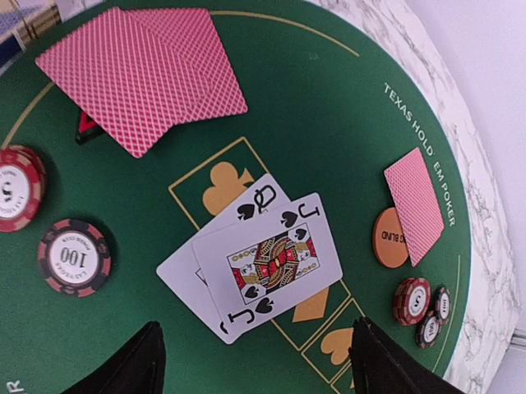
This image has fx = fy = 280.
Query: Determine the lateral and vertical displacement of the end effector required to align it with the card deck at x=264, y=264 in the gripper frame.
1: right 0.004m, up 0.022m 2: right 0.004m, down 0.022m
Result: 2
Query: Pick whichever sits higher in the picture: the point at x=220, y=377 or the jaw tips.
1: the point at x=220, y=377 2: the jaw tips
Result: 2
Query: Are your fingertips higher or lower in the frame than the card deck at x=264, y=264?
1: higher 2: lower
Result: 2
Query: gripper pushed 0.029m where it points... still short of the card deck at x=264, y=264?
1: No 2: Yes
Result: 2
